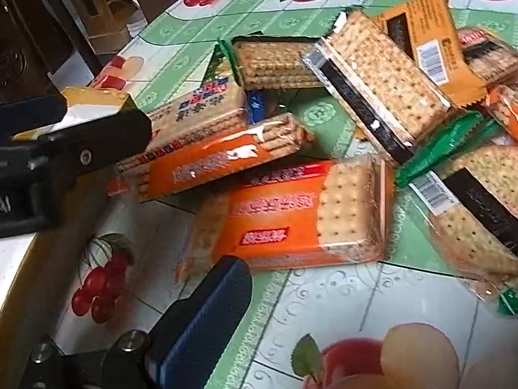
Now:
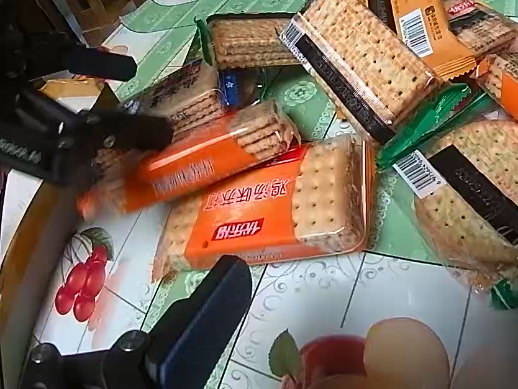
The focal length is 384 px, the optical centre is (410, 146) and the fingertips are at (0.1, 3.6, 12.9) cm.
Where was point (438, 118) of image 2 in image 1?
[452, 142]
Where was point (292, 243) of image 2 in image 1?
[315, 251]
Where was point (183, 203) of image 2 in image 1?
[210, 210]
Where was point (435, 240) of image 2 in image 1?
[447, 253]
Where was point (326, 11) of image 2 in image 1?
[349, 38]
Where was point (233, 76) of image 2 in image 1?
[258, 97]
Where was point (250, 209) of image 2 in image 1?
[276, 218]
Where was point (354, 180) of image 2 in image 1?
[374, 196]
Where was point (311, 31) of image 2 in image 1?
[335, 56]
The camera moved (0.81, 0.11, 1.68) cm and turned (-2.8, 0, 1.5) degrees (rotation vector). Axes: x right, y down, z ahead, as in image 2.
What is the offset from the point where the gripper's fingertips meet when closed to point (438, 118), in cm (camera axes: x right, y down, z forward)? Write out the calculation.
Same point in image 1: (452, 142)
Lens distortion: small
Corrected for the turn = (452, 142) rotated by (2.8, 0, -1.5) degrees = (452, 122)
Parallax in x = 452 − 438 = 14 px
Pixels from centre = 452 − 410 = 42 px
Depth = (focal length × move right − pixels from centre × move ahead) / parallax = (384 × 0.81 − 42 × 1.68) / 14 = (311.04 − 70.56) / 14 = 240.48 / 14 = 17.2 cm
Right of the camera = (x − centre x) × depth / focal length = (438 − 410) × 17.2 / 384 = 1.3 cm
Down from the camera = (y − centre y) × depth / focal length = (118 − 146) × 17.2 / 384 = -1.3 cm
From the fingertips = (right, down, depth) − fingertips = (1.3, -1.3, 17.2) − (0.1, 3.6, 12.9) = (1.2, -4.9, 4.3) cm
Between the fingers? no
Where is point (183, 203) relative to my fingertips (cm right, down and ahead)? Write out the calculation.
Same point in image 1: (210, 210)
Lens distortion: too large to triangulate
Estimated depth ≈ 16.7 cm
Right of the camera ≈ -11.4 cm
Down from the camera ≈ 2.9 cm
From the fingertips = (right, down, depth) − fingertips = (-11.4, 2.9, 16.7) − (0.1, 3.6, 12.9) = (-11.5, -0.7, 3.8) cm
Between the fingers? no
